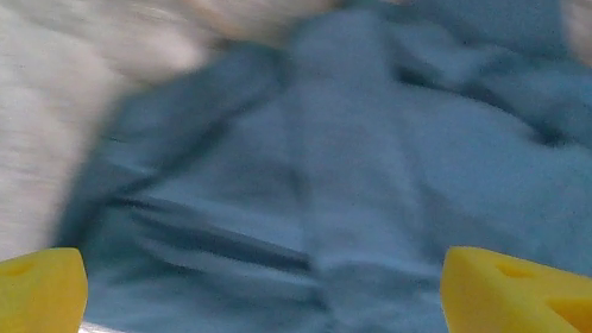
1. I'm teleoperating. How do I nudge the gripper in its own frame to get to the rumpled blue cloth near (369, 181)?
right: 2.3 in, down: 3.1 in, forward: 5.6 in
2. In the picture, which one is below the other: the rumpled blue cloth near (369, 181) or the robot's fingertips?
the robot's fingertips
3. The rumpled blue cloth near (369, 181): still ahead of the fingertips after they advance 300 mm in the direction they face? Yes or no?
no
